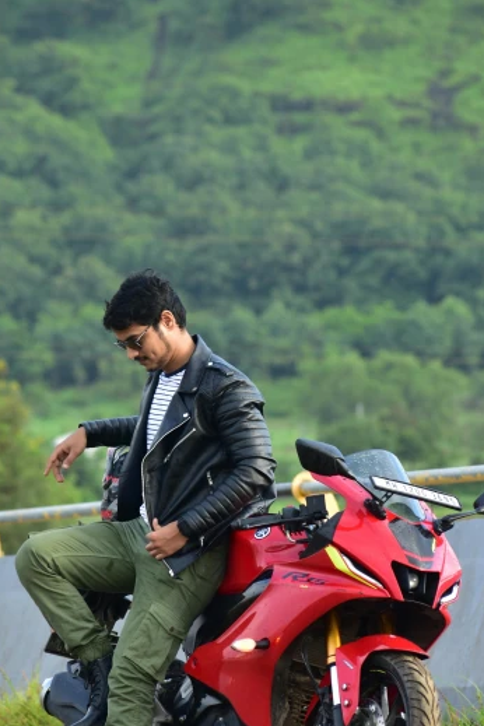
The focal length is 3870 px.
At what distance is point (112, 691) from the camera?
1347 centimetres

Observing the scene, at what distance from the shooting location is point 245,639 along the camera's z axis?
41.9 ft

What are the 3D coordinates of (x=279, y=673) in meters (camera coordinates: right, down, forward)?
(0.12, 1.03, 12.86)

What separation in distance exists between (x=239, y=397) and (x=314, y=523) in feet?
2.41

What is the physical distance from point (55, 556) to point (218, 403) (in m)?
1.02

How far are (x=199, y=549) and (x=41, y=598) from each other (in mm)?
1017

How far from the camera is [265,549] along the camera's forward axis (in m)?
13.2

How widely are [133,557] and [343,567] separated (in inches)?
77.9

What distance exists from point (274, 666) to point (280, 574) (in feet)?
1.02

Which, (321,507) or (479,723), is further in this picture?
(479,723)

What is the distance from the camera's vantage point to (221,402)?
44.3 ft

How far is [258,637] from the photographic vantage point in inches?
503

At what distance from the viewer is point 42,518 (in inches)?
823

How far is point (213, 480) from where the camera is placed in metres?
13.7

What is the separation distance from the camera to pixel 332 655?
1248 centimetres

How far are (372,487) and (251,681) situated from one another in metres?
0.80

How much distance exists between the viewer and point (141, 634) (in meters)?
13.4

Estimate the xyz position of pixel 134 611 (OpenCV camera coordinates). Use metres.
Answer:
(-0.38, 0.87, 13.57)

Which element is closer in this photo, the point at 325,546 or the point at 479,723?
the point at 325,546

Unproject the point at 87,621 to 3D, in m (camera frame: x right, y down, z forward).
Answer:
(-0.57, 0.95, 14.24)
